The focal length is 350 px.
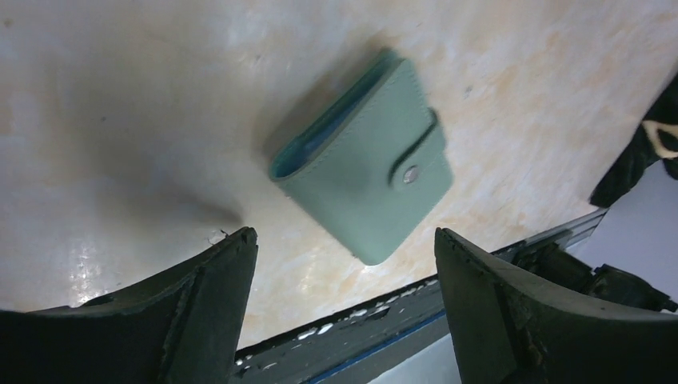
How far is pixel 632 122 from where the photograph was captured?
0.470m

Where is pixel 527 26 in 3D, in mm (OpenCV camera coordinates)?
(110, -100, 206)

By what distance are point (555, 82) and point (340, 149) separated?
0.725ft

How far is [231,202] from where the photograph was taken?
0.144 meters

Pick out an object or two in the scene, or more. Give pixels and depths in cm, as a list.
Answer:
- wallet (363, 164): 15.1 cm

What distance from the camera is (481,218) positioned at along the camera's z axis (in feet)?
1.050

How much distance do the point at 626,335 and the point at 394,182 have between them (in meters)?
0.124

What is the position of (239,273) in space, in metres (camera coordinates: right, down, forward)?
(-0.038, 0.029, 0.125)

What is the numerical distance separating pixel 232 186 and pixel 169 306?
6.9 cm

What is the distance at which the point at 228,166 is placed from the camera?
134 millimetres

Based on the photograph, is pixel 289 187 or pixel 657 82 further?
pixel 657 82

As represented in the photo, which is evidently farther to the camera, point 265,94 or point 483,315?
point 265,94

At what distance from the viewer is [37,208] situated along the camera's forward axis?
103 mm

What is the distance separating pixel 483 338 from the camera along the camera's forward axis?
0.317ft

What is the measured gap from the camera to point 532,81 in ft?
0.801

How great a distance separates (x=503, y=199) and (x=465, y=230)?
5.4 centimetres

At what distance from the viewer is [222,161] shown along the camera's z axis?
0.132 meters

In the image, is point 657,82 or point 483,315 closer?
point 483,315
